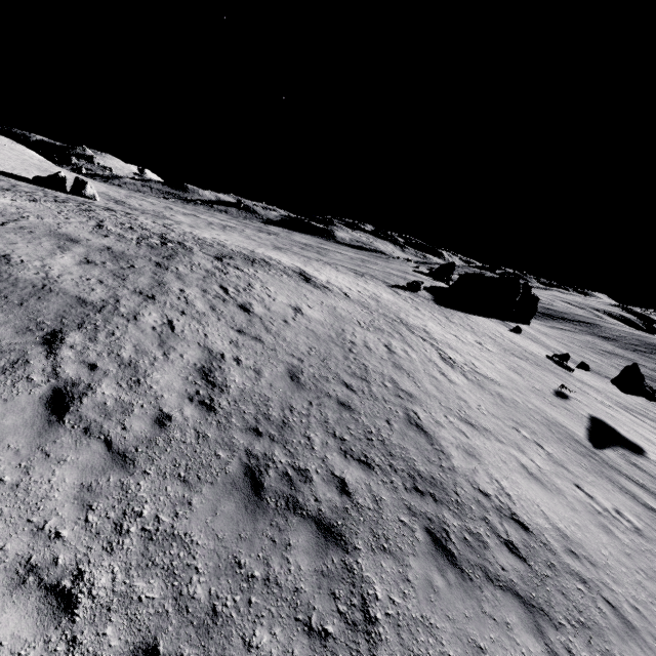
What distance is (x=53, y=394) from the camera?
6.68 meters

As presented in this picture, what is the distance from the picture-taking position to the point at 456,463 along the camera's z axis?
9383 mm

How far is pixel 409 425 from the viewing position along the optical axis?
33.6 feet

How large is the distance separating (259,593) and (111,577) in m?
2.10

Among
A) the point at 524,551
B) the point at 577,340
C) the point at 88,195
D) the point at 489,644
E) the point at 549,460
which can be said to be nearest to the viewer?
the point at 489,644

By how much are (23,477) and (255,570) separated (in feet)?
13.0

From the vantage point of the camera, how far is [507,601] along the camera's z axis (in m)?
6.20

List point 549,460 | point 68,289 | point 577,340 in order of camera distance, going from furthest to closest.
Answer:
point 577,340
point 549,460
point 68,289

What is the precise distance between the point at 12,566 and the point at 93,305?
7.35 meters

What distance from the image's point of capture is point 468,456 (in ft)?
32.8

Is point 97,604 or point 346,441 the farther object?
point 346,441

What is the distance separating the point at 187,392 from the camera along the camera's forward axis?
816 centimetres

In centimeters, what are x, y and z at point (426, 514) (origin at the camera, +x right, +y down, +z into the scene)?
(222, 418, 737)

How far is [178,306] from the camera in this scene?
38.9ft

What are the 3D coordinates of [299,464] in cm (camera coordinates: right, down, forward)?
(-63, 308, 738)

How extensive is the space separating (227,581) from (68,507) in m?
2.71

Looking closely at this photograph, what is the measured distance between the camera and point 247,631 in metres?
4.53

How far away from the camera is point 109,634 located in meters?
4.05

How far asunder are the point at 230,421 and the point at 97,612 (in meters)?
3.94

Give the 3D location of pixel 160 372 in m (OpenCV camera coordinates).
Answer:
(-4.29, 1.14, 8.39)

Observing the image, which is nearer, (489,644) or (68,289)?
(489,644)

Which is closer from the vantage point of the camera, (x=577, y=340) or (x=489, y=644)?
(x=489, y=644)

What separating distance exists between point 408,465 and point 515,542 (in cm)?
278
